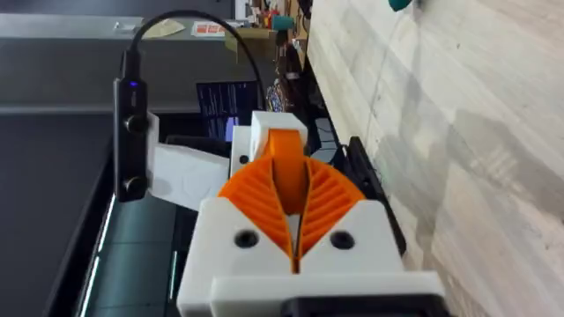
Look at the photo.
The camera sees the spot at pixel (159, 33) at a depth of 2.85m.
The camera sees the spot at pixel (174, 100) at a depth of 3.07m.
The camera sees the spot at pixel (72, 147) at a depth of 2.62m.
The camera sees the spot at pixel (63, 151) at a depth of 2.57m.
